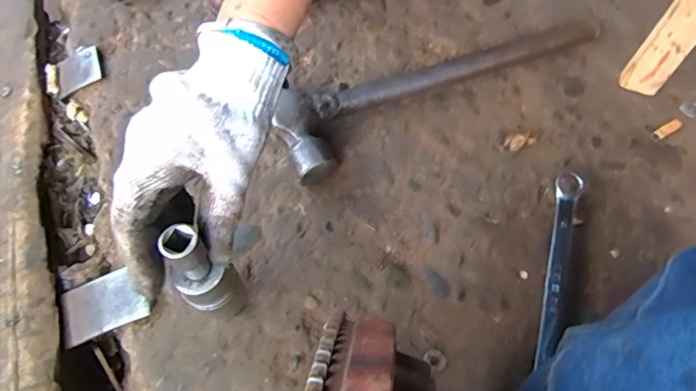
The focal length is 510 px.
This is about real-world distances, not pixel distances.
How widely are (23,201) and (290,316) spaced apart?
258 mm

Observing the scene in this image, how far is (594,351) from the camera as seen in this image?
0.790ft

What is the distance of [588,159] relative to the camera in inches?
19.91

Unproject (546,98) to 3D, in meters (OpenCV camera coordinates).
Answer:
(0.212, -0.104, 0.541)

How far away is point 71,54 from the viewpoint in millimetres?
537

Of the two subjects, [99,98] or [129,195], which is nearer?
[129,195]

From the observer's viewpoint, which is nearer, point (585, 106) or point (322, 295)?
point (322, 295)

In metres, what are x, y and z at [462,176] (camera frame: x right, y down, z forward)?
(0.110, -0.019, 0.487)

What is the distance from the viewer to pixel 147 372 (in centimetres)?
38.6

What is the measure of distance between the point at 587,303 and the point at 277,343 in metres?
0.267

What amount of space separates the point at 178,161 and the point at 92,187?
25.0 centimetres

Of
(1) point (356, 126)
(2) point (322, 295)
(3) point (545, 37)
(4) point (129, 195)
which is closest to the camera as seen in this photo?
(4) point (129, 195)

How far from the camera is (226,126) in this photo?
286mm

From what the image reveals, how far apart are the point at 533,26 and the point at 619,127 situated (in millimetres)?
159

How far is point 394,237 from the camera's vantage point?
45.7 cm

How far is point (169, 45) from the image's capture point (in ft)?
1.788

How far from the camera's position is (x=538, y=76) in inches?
21.74

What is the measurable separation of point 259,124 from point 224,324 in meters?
0.186

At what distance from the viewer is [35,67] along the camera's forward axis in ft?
1.706

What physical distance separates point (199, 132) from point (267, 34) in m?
0.069

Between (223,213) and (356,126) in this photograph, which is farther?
(356,126)

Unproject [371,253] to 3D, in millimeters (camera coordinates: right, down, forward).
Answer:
(21, 51, 446)

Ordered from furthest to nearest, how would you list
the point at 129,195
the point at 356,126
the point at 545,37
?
the point at 545,37 → the point at 356,126 → the point at 129,195
